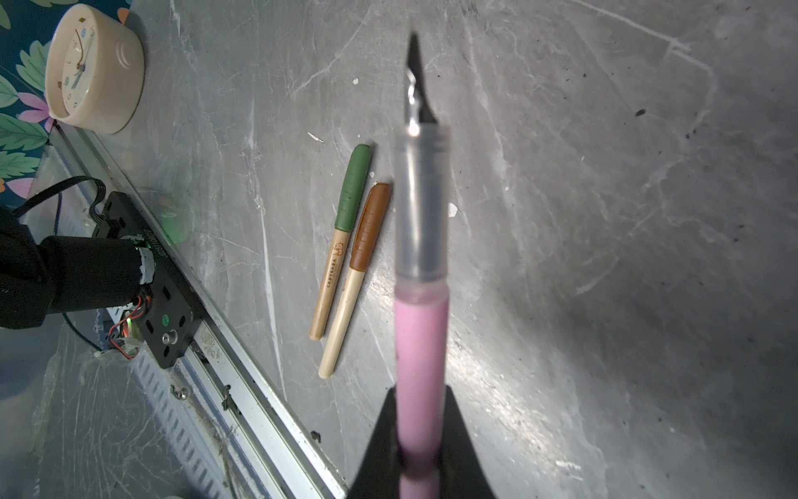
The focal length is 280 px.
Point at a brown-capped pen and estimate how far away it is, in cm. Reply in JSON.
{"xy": [354, 281], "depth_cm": 19.3}
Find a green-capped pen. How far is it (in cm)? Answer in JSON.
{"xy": [339, 241], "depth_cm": 19.9}
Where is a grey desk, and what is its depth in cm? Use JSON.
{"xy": [605, 216], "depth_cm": 14.9}
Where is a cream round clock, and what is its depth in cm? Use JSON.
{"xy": [92, 65], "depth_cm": 29.3}
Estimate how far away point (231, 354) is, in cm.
24.7
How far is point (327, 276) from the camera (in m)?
0.202
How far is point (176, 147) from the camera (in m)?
0.294
